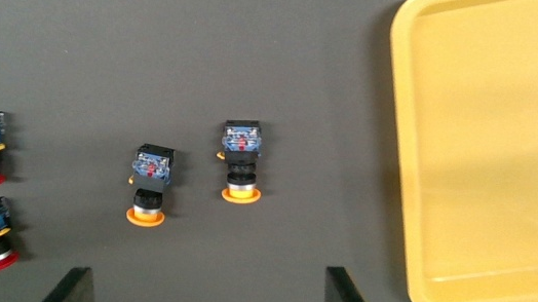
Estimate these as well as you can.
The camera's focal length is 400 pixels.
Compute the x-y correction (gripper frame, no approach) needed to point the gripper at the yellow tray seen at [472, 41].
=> 236 mm right, then 127 mm up
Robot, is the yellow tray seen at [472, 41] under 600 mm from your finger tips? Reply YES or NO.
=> YES
